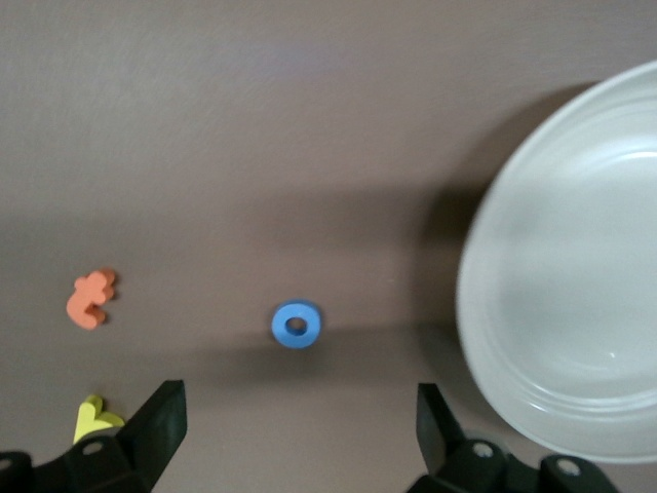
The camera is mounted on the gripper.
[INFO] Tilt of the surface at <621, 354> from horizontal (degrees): 0
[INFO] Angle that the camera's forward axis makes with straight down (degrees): 14
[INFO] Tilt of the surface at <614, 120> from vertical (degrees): 68
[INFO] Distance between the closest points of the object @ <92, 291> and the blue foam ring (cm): 8.0
